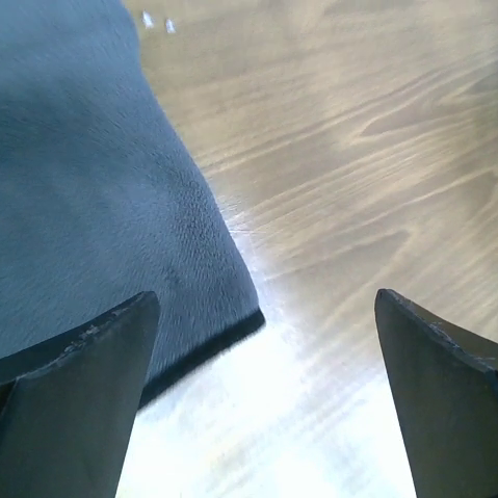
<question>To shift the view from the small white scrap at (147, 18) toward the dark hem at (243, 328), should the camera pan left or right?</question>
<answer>Right.</answer>
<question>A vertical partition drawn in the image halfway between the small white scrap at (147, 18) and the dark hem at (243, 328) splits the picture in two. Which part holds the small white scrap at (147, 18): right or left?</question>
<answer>Left.</answer>
